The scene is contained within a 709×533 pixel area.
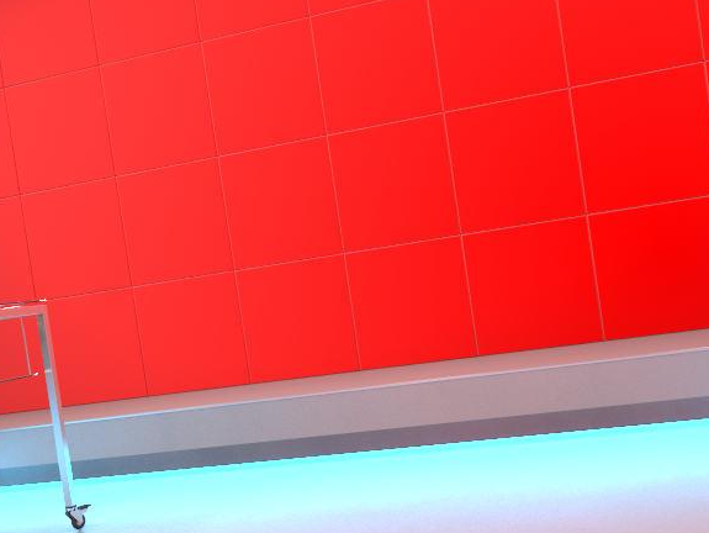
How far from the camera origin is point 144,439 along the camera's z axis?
157 inches

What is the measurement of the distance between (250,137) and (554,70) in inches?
50.8

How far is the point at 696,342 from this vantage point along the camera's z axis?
12.2ft

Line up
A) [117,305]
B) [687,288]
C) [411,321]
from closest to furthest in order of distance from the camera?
[687,288], [411,321], [117,305]

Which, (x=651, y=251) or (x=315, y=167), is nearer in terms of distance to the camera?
(x=651, y=251)

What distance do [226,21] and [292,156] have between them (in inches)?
25.7

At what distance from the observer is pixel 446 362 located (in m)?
4.41

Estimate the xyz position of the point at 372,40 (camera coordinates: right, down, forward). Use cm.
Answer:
(7, -93, 456)

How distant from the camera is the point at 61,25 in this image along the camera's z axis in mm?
4949

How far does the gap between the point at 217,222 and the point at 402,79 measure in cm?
100

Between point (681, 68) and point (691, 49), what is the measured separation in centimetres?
7

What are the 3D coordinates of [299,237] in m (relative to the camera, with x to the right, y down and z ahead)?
(-0.24, -0.12, 4.66)

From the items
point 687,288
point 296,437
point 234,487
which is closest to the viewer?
point 234,487

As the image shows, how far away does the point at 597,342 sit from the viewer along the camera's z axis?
4328 mm

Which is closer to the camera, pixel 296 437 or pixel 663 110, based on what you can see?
pixel 296 437

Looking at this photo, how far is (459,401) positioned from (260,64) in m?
1.82

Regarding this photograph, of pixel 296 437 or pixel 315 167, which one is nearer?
pixel 296 437

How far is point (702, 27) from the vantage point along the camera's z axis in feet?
13.8

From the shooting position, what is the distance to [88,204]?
16.2ft

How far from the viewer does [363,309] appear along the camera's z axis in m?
4.59

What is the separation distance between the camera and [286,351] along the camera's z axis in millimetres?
4684

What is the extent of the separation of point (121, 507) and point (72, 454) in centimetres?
69

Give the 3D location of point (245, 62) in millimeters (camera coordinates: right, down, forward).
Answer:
(-466, -870, 4710)
